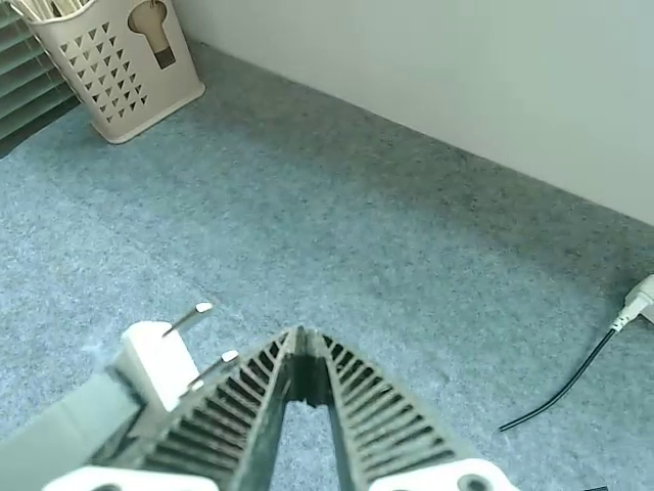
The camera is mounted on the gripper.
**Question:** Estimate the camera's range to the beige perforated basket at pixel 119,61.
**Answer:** Depth: 510 millimetres.

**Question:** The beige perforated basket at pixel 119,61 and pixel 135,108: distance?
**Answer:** The distance is about 62 millimetres.

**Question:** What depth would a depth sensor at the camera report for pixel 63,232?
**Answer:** About 496 millimetres from the camera.

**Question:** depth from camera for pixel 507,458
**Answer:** Pixel 507,458 sits about 340 millimetres away.

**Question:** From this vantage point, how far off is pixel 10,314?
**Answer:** Looks like 441 millimetres.

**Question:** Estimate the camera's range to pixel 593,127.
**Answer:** About 404 millimetres.

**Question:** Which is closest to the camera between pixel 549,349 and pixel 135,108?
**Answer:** Pixel 549,349 is closer.

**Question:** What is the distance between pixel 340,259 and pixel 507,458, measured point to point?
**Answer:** About 217 millimetres.

